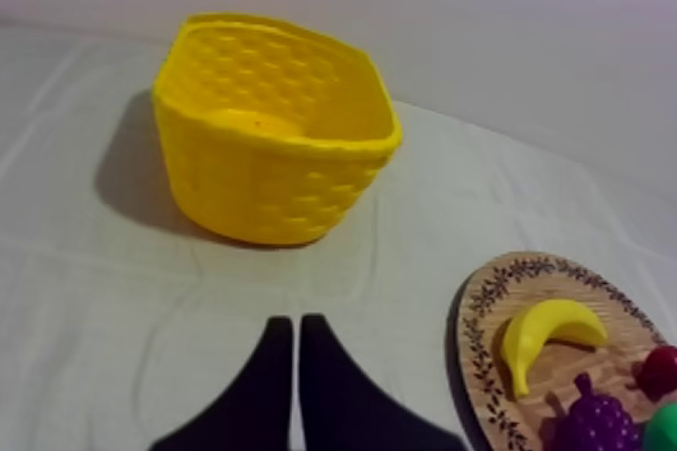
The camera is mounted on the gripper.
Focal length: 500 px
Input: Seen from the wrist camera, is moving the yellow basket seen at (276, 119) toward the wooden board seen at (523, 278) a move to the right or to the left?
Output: right
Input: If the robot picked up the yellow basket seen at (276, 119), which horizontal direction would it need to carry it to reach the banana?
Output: right
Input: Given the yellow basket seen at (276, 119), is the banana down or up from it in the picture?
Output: down
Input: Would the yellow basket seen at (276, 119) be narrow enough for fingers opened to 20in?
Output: yes
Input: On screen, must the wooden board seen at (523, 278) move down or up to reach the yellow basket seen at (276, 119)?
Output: up
